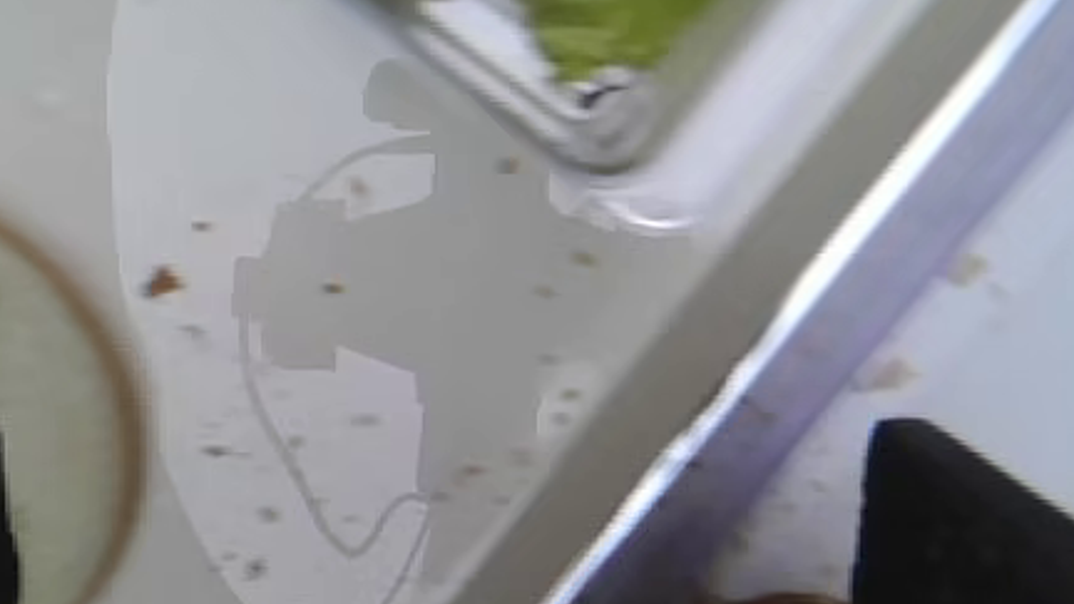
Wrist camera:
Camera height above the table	9 inches.
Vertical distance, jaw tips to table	4 inches.
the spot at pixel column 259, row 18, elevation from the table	0 inches.
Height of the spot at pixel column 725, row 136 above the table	2 inches.
